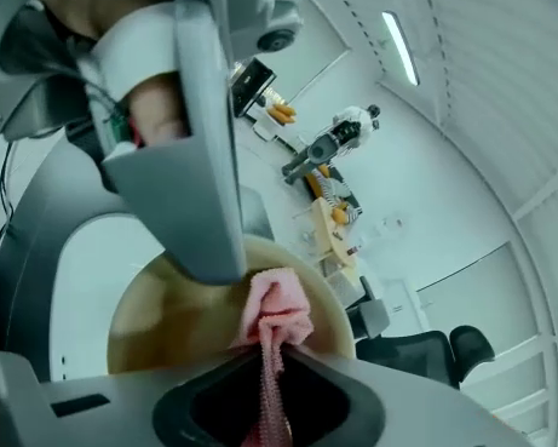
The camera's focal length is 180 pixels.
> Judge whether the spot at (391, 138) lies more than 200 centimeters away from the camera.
Yes.
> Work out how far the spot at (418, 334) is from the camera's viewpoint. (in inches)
30 inches.
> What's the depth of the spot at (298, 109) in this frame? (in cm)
371 centimeters.
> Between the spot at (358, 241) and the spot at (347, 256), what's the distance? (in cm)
127 centimeters.
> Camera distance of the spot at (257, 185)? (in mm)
2309 millimeters.
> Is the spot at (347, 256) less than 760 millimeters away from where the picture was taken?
No.
